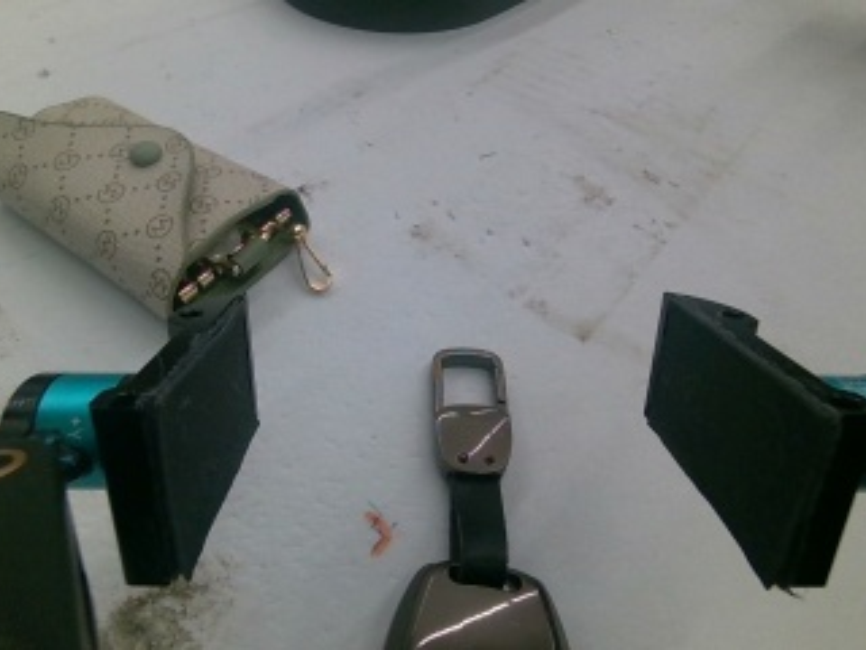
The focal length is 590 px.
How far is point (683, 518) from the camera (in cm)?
15.3
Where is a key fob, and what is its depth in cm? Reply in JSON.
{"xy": [453, 616], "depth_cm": 12.3}
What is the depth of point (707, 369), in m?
0.09
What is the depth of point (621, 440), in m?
0.17
